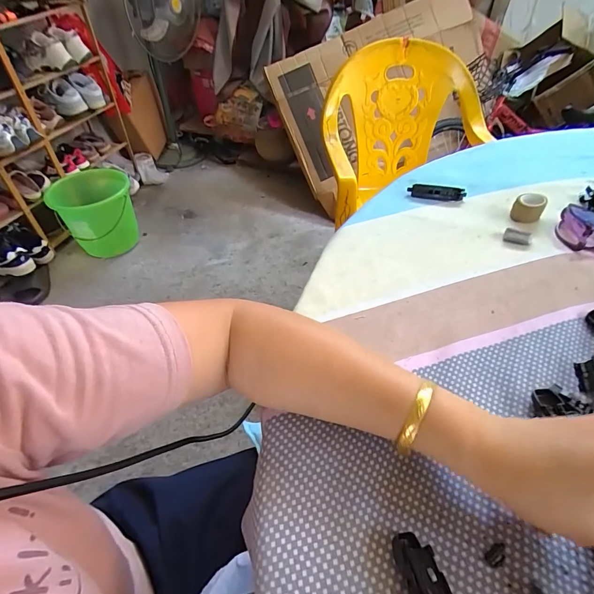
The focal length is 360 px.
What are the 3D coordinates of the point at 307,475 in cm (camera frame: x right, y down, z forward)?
(0.8, 12.9, 26.3)

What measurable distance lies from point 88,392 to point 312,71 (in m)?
2.109

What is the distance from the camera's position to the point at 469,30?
206.5 cm

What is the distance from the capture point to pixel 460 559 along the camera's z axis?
0.752 feet

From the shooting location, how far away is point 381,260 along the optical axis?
42.4cm

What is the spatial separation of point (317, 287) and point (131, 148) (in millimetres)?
2431

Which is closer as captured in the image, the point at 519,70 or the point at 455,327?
the point at 455,327

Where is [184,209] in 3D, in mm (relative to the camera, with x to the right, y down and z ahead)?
(-653, -508, 2116)

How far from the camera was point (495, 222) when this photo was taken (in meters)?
0.463

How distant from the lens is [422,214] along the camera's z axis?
1.580 ft

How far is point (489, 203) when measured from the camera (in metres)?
0.493

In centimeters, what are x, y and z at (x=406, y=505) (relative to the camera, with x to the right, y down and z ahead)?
(7.5, 14.3, 24.9)

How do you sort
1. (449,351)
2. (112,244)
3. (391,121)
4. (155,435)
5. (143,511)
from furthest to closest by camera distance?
1. (112,244)
2. (391,121)
3. (155,435)
4. (143,511)
5. (449,351)

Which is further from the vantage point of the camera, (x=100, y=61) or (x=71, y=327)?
(x=100, y=61)

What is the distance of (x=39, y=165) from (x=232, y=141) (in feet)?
3.958

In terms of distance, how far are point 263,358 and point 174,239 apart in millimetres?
1846

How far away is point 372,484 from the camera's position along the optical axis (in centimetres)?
25.8

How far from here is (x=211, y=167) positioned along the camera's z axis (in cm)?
253.2

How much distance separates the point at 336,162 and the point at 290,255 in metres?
0.724

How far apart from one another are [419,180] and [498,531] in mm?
435

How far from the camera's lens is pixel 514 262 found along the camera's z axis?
413 mm

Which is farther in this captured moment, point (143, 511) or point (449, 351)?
point (143, 511)

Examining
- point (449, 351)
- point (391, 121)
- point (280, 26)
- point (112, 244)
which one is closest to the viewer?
point (449, 351)
